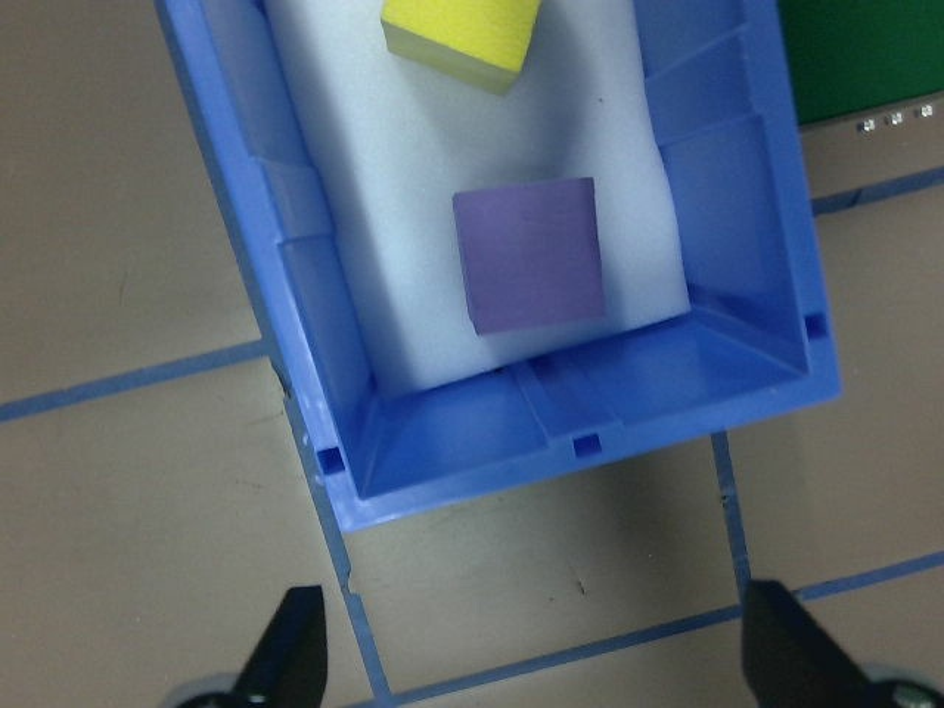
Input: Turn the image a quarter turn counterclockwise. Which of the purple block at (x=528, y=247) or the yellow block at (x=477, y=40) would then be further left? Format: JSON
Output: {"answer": "the yellow block"}
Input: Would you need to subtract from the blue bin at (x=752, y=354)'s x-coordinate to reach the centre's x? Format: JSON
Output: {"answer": "yes"}
